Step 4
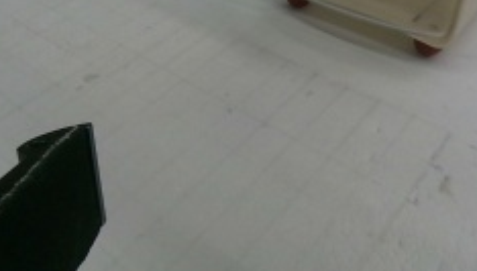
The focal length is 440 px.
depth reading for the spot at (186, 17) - 30 centimetres.
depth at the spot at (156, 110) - 23 centimetres.
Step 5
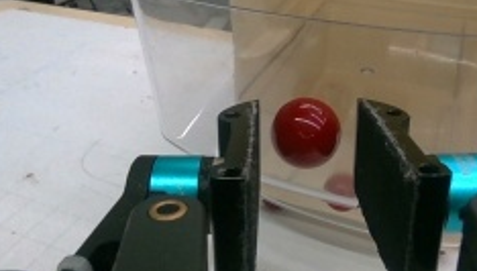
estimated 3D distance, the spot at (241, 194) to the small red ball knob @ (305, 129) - 4 centimetres.
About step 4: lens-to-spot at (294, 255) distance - 17 centimetres.
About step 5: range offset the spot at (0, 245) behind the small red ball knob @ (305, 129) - 14 centimetres.
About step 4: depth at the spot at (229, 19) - 29 centimetres.
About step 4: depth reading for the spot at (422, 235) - 17 centimetres.
